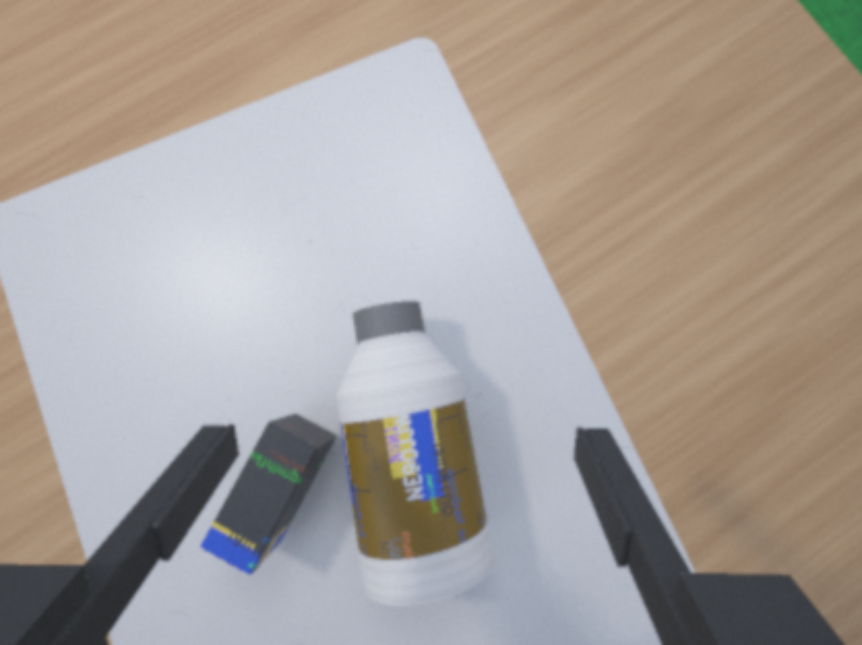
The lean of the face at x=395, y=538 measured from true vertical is 72°.
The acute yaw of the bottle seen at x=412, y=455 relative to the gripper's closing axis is 79°.
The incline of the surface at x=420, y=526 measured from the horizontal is 4°.
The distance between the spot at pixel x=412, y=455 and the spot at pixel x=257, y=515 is 6.7 centimeters.
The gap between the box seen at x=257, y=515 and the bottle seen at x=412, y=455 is 0.8 centimeters.
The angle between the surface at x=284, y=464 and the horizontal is 0°.
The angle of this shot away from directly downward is 6°.
